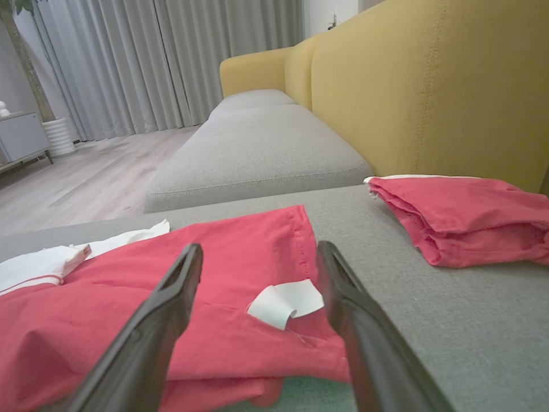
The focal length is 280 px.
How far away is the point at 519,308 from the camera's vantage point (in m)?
0.21

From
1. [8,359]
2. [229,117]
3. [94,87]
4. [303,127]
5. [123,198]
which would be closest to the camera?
[8,359]

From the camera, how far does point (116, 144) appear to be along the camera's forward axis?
3068 mm

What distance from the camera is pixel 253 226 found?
0.25m

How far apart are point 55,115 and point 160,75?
1.24 metres

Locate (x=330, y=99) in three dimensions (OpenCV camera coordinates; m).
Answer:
(0.213, -0.403, 1.125)

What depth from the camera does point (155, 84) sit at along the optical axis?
3.36 m

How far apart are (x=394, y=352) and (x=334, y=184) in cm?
58.4

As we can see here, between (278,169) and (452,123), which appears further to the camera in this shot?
(278,169)

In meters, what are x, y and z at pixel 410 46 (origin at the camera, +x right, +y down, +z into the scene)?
(0.242, -0.284, 0.535)

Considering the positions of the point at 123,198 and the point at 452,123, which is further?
the point at 123,198

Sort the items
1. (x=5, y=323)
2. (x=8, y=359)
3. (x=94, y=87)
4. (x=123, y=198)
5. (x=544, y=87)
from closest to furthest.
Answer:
(x=8, y=359) < (x=5, y=323) < (x=544, y=87) < (x=123, y=198) < (x=94, y=87)

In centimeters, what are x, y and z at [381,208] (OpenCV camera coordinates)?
(13.3, 0.4, 36.0)

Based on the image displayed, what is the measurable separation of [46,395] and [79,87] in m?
4.13

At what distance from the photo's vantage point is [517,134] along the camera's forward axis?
53.8 cm

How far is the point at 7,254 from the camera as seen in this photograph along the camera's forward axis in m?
0.35

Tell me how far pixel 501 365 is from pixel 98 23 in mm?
4139

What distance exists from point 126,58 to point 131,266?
379.6 cm

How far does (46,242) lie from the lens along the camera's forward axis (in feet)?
1.22

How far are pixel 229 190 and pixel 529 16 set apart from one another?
584mm

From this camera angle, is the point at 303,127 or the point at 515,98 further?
the point at 303,127

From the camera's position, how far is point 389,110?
61.9cm

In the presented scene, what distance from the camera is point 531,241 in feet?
0.78
